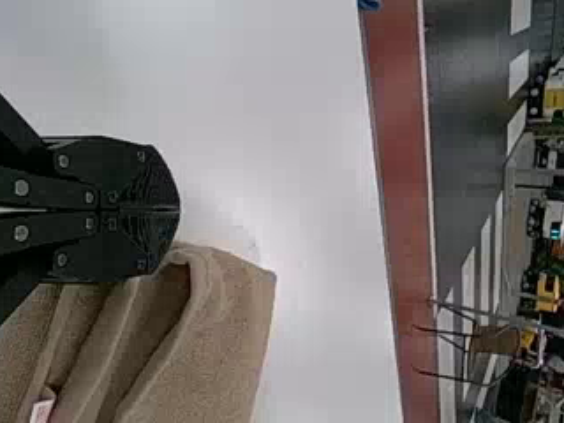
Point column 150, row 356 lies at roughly 28.1 cm from the camera.
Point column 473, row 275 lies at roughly 474.0 cm from the camera.
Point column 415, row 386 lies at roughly 345.3 cm from the camera.
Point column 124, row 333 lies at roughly 27.4 cm from the camera.
